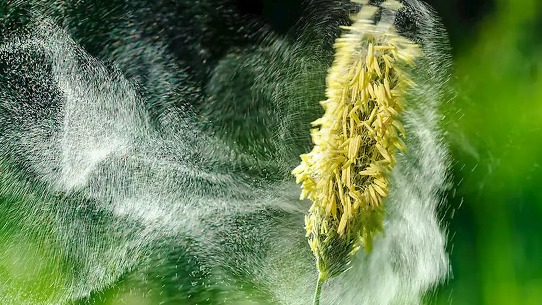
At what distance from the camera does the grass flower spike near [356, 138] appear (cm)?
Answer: 19.5 cm
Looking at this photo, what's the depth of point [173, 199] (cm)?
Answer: 27.3 cm
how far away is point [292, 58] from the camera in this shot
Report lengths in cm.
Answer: 25.9 cm
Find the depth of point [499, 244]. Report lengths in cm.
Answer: 21.1 cm
